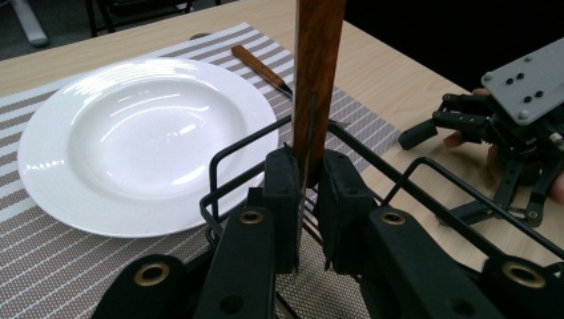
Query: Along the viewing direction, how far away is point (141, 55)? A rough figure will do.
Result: 37 cm
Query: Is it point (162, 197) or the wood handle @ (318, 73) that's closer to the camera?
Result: the wood handle @ (318, 73)
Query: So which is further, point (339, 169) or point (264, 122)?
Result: point (264, 122)
